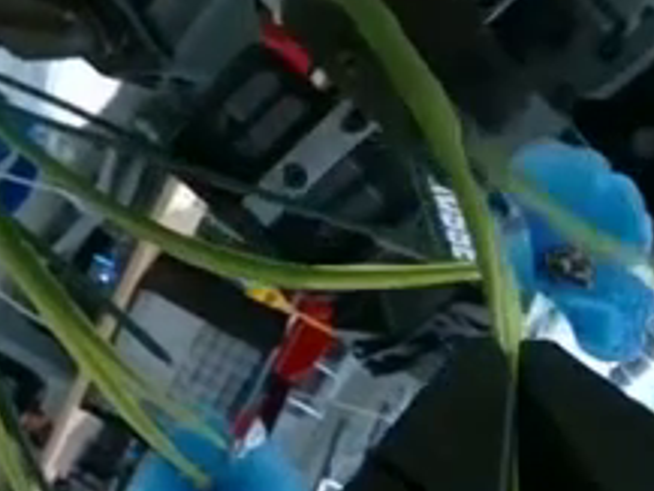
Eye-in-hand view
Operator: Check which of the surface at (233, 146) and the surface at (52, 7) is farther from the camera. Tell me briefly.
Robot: The surface at (52, 7) is more distant.
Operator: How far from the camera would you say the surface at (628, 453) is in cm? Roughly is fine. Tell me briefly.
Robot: That's 7 centimetres.
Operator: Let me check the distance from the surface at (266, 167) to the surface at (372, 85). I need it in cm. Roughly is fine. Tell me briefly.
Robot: I'd say 4 centimetres.
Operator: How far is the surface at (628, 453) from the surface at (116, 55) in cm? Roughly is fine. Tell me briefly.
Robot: roughly 36 centimetres
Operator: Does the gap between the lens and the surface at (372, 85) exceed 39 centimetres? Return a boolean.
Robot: False
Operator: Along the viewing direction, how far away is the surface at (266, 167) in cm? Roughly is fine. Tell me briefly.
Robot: I'd say 24 centimetres.
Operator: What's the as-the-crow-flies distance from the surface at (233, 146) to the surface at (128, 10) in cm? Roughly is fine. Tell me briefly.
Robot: ~17 centimetres
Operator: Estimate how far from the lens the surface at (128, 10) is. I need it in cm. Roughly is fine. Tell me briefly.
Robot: It's roughly 39 centimetres from the lens.
